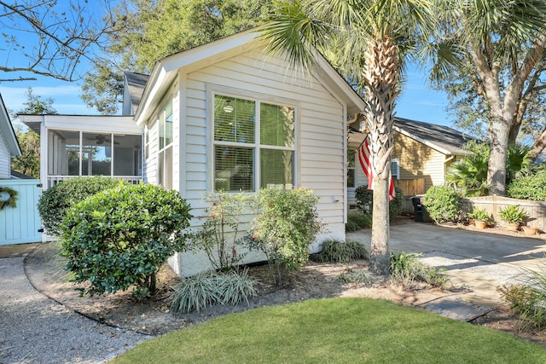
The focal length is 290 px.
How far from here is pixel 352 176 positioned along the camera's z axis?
14.9m

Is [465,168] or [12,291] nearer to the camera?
[12,291]

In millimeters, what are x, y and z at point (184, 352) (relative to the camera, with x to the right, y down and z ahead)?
(-866, 1672, 2859)

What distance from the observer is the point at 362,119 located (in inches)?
623

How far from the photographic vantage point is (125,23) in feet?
21.8

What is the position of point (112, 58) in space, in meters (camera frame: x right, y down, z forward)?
(-4.23, -3.26, 7.68)

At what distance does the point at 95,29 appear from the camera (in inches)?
231

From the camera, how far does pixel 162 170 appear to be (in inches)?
271

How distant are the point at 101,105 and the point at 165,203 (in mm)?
23754

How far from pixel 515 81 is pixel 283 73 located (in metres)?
11.2

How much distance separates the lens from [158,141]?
7289 mm

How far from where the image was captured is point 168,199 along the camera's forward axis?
414 cm

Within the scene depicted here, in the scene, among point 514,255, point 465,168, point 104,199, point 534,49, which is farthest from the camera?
point 465,168

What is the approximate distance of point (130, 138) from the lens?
9.76m

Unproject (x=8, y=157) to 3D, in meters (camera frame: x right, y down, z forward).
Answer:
(-11.93, -1.12, 13.18)

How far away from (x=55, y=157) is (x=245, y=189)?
22.7 ft

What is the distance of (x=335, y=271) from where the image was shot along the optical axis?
5.69 meters

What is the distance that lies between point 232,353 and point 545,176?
43.9 feet

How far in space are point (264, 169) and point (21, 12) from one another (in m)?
4.84

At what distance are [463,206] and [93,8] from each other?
521 inches

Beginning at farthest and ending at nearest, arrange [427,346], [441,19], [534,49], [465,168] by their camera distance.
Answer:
[465,168] → [534,49] → [441,19] → [427,346]

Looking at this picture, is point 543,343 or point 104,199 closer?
point 543,343

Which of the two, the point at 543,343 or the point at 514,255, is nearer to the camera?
the point at 543,343
